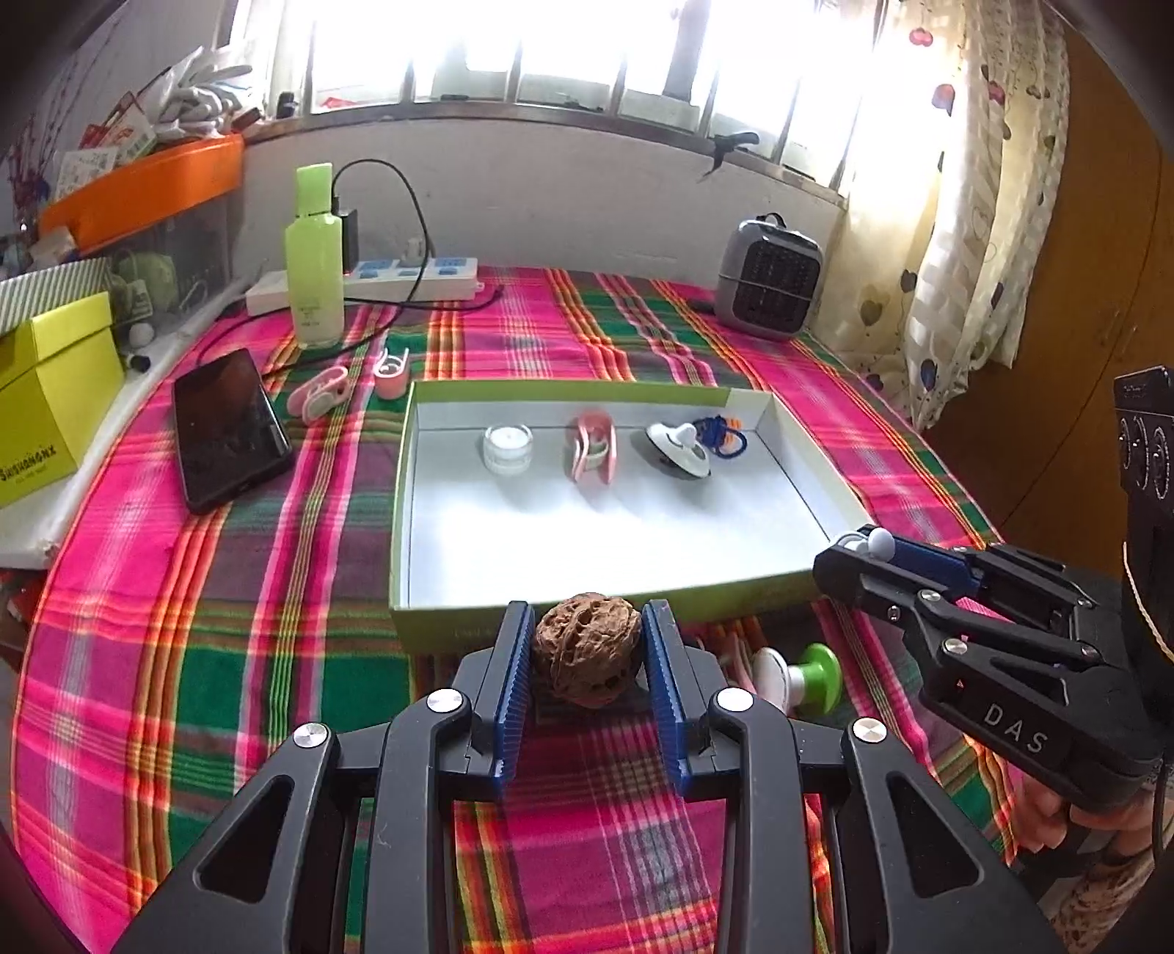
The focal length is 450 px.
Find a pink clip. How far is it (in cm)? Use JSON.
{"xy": [596, 428], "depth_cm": 26.1}
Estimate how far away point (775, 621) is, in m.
0.205
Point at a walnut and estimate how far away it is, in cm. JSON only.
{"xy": [585, 643], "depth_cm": 10.3}
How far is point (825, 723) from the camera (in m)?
0.168
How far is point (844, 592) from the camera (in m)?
0.141
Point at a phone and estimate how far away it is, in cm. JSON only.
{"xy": [230, 439], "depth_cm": 21.2}
